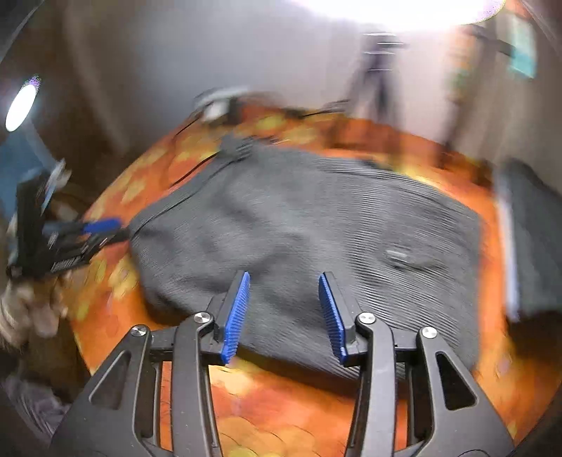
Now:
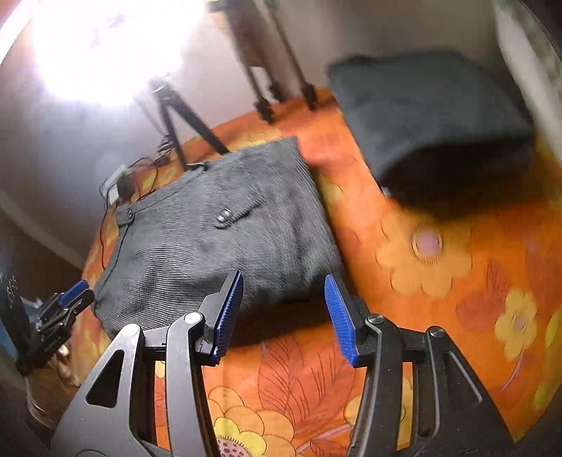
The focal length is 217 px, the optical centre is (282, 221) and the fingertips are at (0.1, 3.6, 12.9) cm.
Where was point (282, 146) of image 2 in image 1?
[473, 219]
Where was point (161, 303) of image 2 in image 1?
[264, 305]
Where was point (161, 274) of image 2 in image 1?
[287, 271]
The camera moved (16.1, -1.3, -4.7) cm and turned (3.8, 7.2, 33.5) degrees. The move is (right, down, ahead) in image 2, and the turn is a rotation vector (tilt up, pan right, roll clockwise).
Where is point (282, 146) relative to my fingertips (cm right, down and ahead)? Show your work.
Same point in image 1: (473, 219)
Lens distortion: too large to triangulate
Estimated depth ~ 25.0 cm
Right of the camera ~ 0.1 cm
Down from the camera ~ -9.1 cm
Offset = (right, down, depth) - fingertips = (0.1, -9.1, 25.0) - (0.1, 3.6, 12.9) = (0.0, -12.7, 12.1) cm
Would the fingertips close on that exact spot? no
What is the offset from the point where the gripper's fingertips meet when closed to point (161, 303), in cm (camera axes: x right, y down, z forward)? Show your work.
Same point in image 1: (264, 305)
Lens distortion: too large to triangulate
Estimated depth ~ 21.7 cm
Right of the camera ~ -14.4 cm
Down from the camera ~ 9.7 cm
Offset = (right, down, depth) - fingertips = (-14.4, 9.7, 21.7) - (0.1, 3.6, 12.9) = (-14.5, 6.1, 8.8) cm
Would the fingertips close on that exact spot? no
